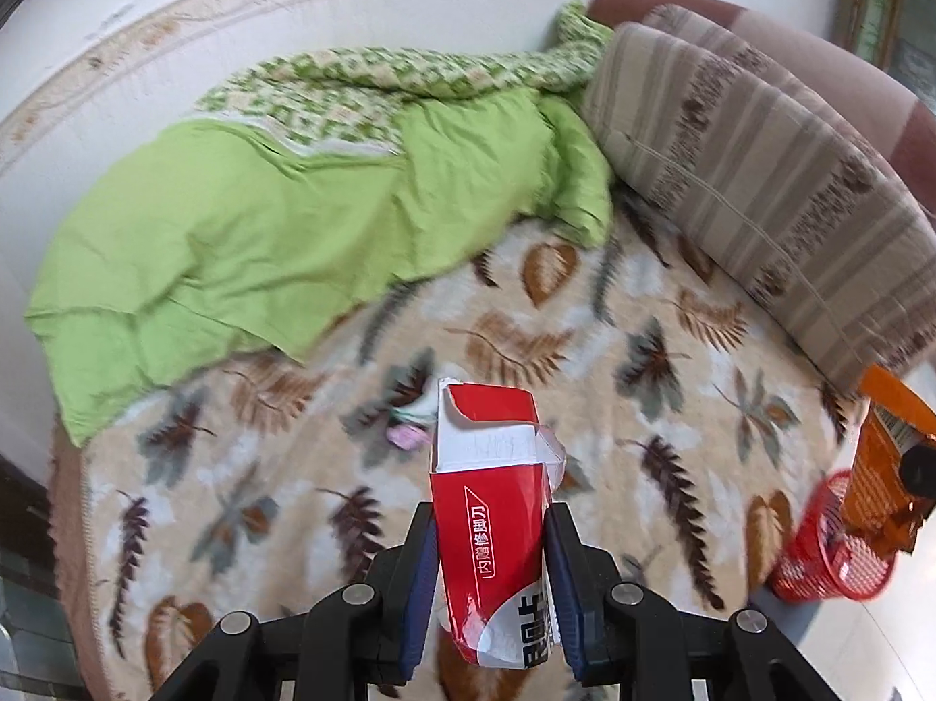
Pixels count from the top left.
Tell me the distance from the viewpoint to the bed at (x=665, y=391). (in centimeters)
54.3
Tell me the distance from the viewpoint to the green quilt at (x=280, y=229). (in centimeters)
46.3
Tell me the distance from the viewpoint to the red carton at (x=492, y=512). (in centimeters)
11.0
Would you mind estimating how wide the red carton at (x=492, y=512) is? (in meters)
0.029
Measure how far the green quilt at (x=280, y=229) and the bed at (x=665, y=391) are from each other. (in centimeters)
56.9
